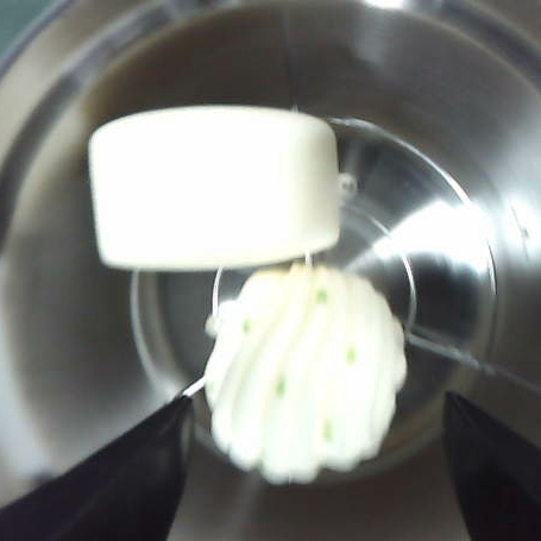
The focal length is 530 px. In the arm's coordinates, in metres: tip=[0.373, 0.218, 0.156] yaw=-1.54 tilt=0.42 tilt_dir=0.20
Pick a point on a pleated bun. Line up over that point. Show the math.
Pleated bun: at (306, 371)
Spot straight below the gripper: (322, 408)
Offset right in the picture ≈ -0.005 m
Offset up in the picture ≈ 0.008 m
Picture right, in the arm's axes = (cos(yaw), sin(yaw)) = (cos(-1.54), sin(-1.54)) = (0.031, -1.000)
Picture up, in the arm's axes = (-sin(yaw), cos(yaw)) = (1.000, 0.031)
Move = offset right × picture right + offset up × picture up = -0.005 × (0.031, -1.000) + 0.008 × (1.000, 0.031) = (0.008, 0.005) m
New position = tip + move = (0.373, 0.218) + (0.008, 0.005) = (0.381, 0.223) m
Distance to move = √(0.008² + 0.005²) = 0.009 m
Lined up already (within 0.02 m)? 0.009 < 0.02, so yes
